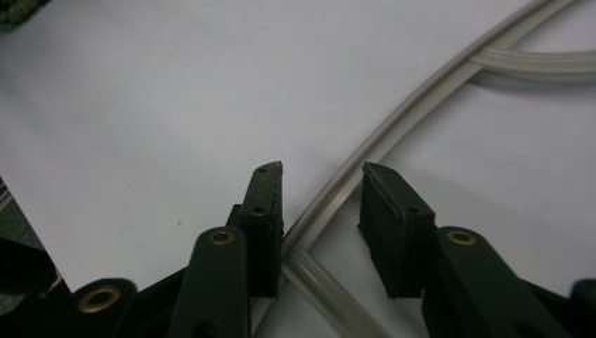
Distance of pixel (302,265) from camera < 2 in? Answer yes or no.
No

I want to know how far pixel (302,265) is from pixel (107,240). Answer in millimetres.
Approximately 95 mm

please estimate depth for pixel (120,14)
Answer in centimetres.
Approximately 18.9 cm

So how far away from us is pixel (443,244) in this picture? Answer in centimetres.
Approximately 6.2 cm

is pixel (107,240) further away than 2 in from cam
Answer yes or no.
Yes

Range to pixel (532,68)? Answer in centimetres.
Approximately 10.9 cm

